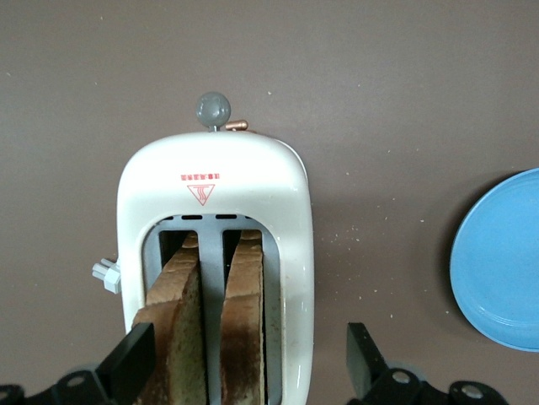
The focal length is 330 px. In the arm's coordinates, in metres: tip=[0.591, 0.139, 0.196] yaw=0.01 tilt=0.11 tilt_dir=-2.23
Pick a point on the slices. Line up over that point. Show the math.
Slices: pixel (242, 329)
Where the gripper would land: (251, 329)
Error right in the picture ≈ -0.003 m
Error up in the picture ≈ 0.009 m
Picture right, in the arm's axes = (cos(yaw), sin(yaw)) = (cos(0.01), sin(0.01)) = (1.000, 0.010)
Picture up, in the arm's axes = (-sin(yaw), cos(yaw)) = (-0.010, 1.000)
Move = error right × picture right + error up × picture up = -0.003 × (1.000, 0.010) + 0.009 × (-0.010, 1.000) = (-0.003, 0.009) m
Target = tip + move = (0.591, 0.139) + (-0.003, 0.009) = (0.588, 0.148) m
Distance to move = √((-0.003)² + 0.009²) = 0.009 m
Lined up to begin with (within 0.02 m)? 0.009 < 0.02, so yes
